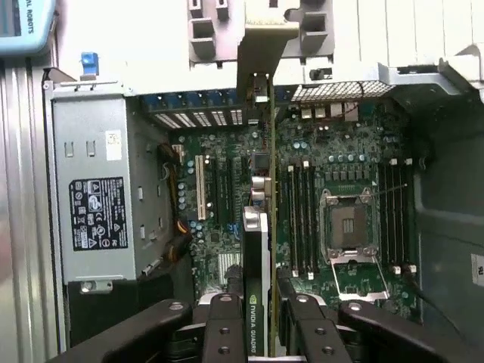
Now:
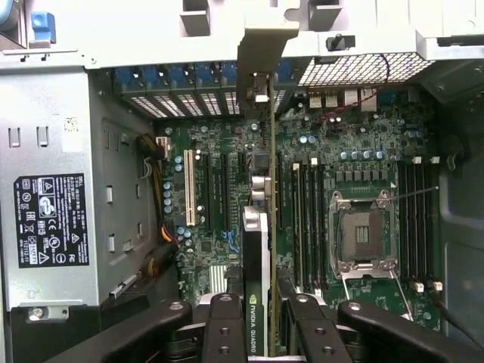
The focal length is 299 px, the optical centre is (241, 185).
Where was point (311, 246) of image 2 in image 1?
[304, 236]
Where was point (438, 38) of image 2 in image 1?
[398, 68]
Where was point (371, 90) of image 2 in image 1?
[353, 103]
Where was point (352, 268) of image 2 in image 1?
[340, 254]
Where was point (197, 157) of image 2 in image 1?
[206, 161]
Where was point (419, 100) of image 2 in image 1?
[393, 111]
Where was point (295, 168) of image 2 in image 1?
[290, 170]
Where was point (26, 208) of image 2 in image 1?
[78, 204]
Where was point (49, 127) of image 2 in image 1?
[96, 141]
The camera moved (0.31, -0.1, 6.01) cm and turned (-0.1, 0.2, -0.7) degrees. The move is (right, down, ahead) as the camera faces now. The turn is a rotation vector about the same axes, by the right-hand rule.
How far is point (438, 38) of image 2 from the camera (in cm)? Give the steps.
Match in image 1: (398, 68)
Lens distortion: small
Corrected for the turn = (398, 68) rotated by (0.1, -0.2, 0.7) degrees = (398, 70)
Shift in x = 398 - 438 = -40 px
Pixels from centre = 398 - 241 = 157 px
Depth = (focal length * move right - pixels from centre * move ahead) / shift = (299 * 0.31 - 157 * 6.01) / (-40) = (92.69 - 943.57) / (-40) = -850.88 / (-40) = 21.3 cm
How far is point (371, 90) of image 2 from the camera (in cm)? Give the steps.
Match in image 1: (353, 103)
Lens distortion: small
Corrected for the turn = (353, 103) rotated by (0.1, -0.2, 0.7) degrees = (353, 104)
Shift in x = 353 - 371 = -18 px
Pixels from centre = 353 - 241 = 112 px
Depth = (focal length * move right - pixels from centre * move ahead) / shift = (299 * 0.31 - 112 * 6.01) / (-18) = (92.69 - 673.12) / (-18) = -580.43 / (-18) = 32.2 cm
